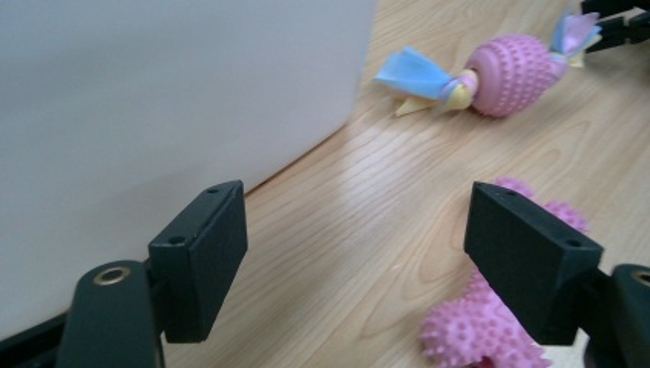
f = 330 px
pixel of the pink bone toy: (491, 322)
